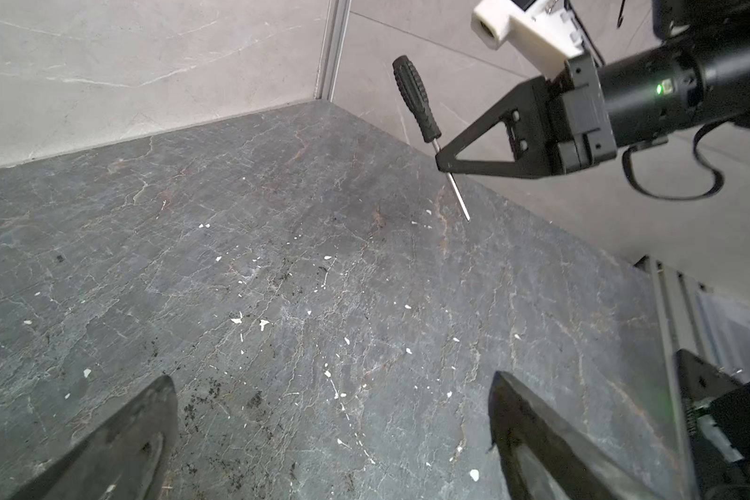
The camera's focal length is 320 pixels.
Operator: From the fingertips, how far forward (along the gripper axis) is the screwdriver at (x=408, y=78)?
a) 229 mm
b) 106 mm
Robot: a)
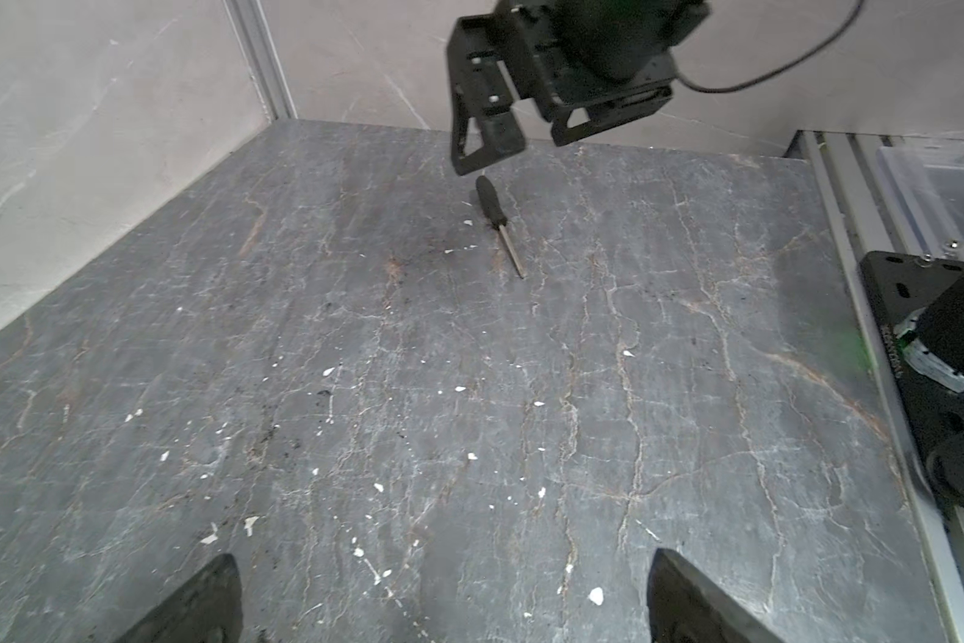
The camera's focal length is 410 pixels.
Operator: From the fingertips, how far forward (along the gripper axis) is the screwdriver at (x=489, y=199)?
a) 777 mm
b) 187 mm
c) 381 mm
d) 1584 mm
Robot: c)
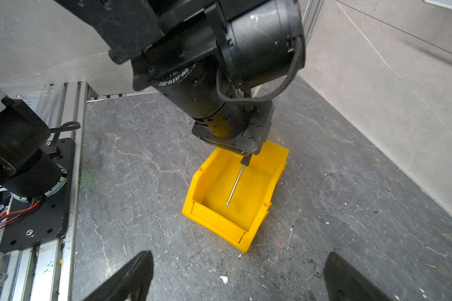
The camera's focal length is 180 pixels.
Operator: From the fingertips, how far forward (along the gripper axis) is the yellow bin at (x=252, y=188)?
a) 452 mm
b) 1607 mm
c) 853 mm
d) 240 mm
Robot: d)
